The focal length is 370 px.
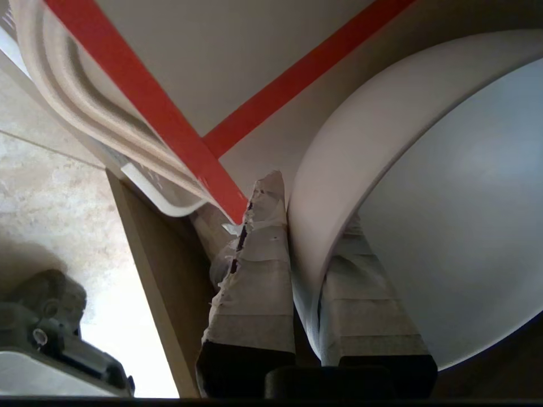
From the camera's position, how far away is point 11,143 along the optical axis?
530 mm

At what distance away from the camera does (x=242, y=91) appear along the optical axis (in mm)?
117

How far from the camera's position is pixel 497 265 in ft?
0.617

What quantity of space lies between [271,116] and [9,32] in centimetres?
23.7

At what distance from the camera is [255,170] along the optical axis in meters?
0.138

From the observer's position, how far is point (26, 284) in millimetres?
618

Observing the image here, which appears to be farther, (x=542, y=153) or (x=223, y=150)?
(x=542, y=153)

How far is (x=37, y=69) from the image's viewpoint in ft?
0.569

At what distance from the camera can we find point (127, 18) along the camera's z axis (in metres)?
0.090

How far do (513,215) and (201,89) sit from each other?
0.163m

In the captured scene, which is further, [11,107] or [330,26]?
[11,107]

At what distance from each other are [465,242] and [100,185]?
0.595m

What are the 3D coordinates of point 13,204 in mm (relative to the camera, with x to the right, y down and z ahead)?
(-412, 2, 573)

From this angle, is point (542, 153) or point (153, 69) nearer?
point (153, 69)

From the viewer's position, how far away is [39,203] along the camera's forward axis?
59.3cm

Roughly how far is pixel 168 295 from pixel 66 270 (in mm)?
427

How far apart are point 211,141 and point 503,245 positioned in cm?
15.9

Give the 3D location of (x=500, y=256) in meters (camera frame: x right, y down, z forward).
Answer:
(0.117, 0.027, 0.188)

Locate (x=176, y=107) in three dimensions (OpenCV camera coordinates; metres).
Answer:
(-0.029, -0.028, 0.109)

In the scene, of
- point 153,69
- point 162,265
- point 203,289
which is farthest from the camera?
point 203,289

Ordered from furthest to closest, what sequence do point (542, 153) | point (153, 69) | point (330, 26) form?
point (542, 153), point (330, 26), point (153, 69)

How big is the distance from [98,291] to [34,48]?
666mm

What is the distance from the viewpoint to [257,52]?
0.370 feet
